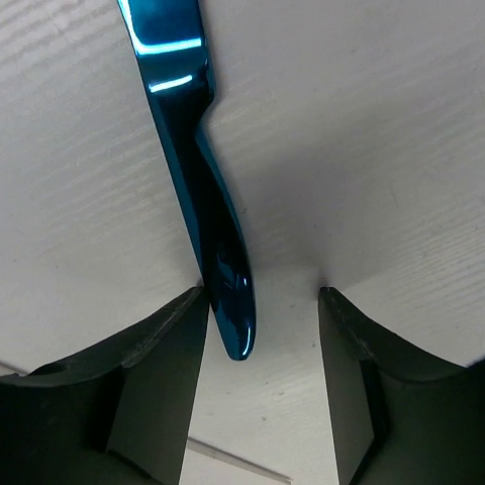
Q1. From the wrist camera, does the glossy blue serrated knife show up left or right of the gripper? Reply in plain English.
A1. For the glossy blue serrated knife, it's left.

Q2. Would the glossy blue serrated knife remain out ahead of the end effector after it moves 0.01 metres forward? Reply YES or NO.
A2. YES

